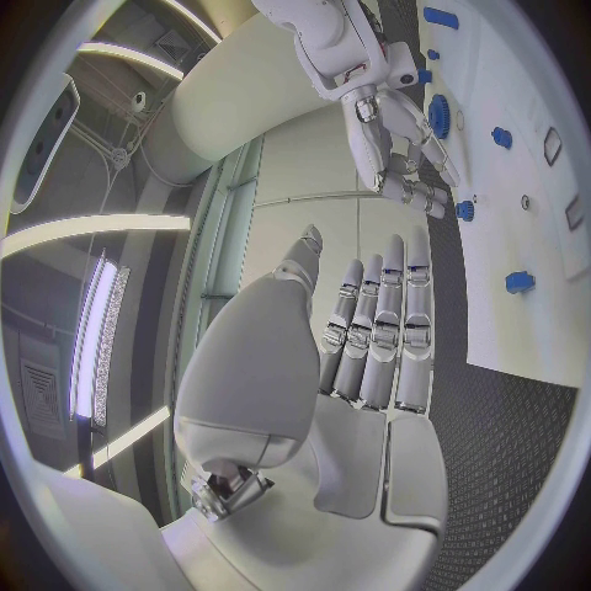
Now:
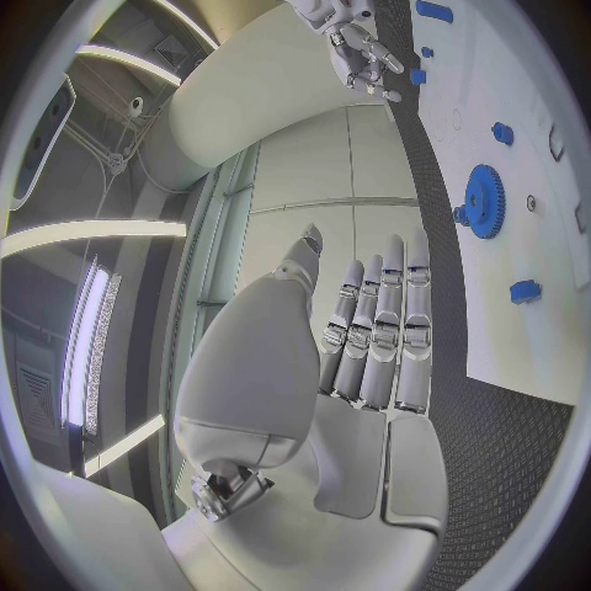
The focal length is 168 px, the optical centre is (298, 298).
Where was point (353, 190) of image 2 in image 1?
[358, 183]
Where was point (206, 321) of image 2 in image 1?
[210, 314]
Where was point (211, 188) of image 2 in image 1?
[214, 182]
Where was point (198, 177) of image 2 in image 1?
[202, 171]
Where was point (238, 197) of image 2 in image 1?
[242, 190]
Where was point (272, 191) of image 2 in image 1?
[276, 184]
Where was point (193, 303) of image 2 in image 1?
[198, 296]
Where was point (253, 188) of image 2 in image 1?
[256, 181]
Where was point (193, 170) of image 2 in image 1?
[197, 164]
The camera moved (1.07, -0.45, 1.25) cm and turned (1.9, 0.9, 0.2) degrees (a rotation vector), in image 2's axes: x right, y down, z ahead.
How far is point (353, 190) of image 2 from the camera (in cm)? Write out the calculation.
Same point in image 1: (358, 183)
Lens distortion: too large to triangulate
Depth by eye ~ 99.6 cm
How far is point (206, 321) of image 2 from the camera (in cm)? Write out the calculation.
Same point in image 1: (210, 314)
Lens distortion: too large to triangulate
Depth by eye ~ 139.6 cm
